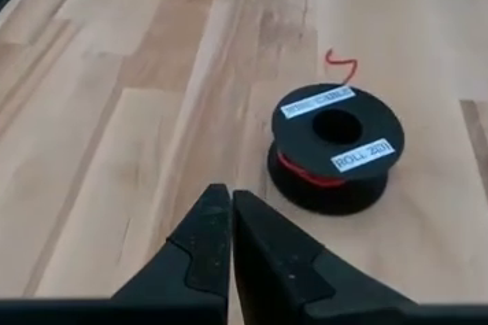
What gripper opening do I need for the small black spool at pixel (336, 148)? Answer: The estimated width of the small black spool at pixel (336, 148) is 2.4 inches.
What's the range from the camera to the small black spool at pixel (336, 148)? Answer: The range from the camera to the small black spool at pixel (336, 148) is 8.7 inches.
